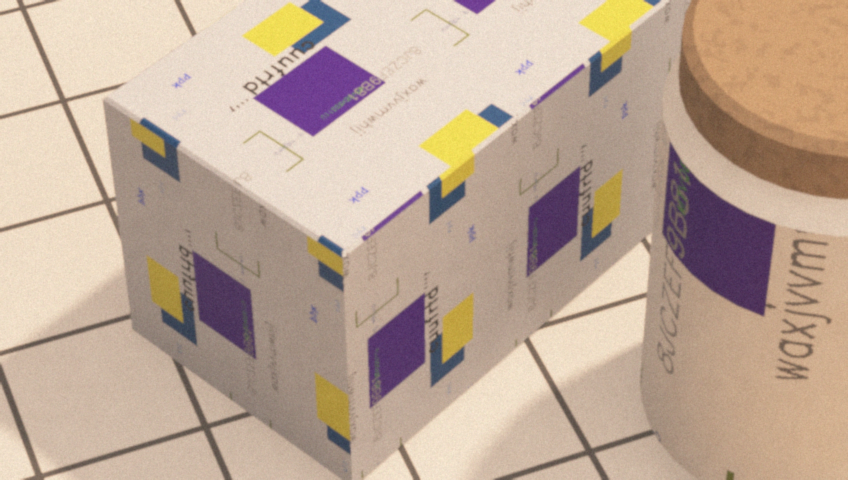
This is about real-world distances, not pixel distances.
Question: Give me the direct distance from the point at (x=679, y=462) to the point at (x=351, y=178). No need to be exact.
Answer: About 10cm.

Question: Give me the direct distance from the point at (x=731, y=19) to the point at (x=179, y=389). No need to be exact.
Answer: About 16cm.

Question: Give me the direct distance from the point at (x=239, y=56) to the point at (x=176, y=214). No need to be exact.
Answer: About 4cm.

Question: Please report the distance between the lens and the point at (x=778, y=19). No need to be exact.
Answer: 50cm or so.

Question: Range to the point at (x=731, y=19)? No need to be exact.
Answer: Approximately 50cm.

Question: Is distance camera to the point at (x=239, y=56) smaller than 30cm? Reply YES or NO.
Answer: NO

